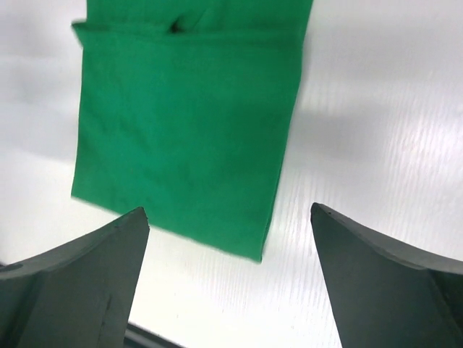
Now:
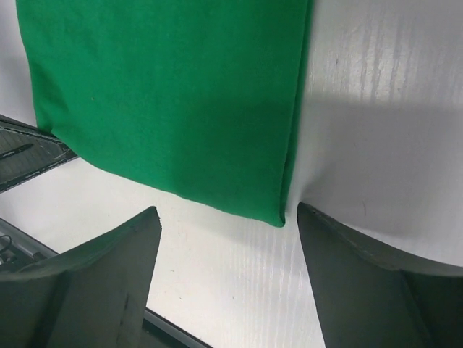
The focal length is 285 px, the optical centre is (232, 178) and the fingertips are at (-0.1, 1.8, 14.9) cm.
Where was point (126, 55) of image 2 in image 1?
[164, 144]
